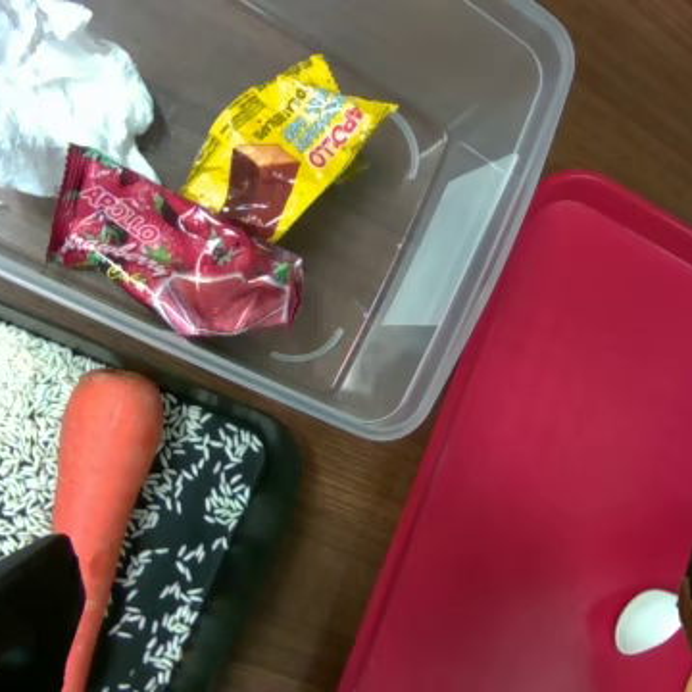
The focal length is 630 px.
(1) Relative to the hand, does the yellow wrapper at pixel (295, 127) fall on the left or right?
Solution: left
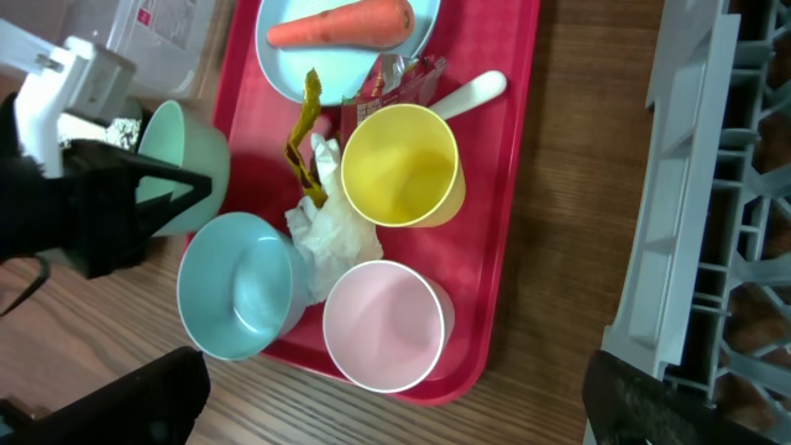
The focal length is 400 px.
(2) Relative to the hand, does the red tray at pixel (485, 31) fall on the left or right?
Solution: right
